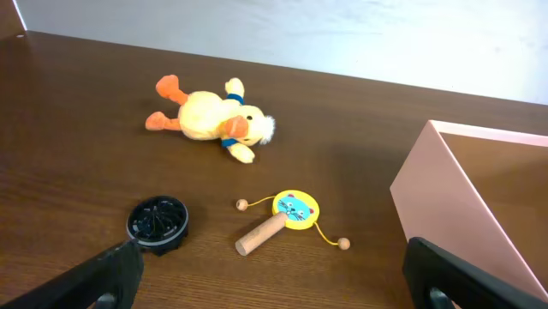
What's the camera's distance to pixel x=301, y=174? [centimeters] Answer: The camera is 34.5 cm from pixel x=301, y=174.
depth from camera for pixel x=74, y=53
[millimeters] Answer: I'd say 527 mm.
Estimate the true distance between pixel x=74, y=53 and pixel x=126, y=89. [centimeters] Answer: About 18.5 cm apart.
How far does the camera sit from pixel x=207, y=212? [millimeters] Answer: The depth is 284 mm.
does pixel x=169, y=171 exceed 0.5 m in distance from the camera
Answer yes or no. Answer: no
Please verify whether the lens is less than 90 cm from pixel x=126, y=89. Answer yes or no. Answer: yes
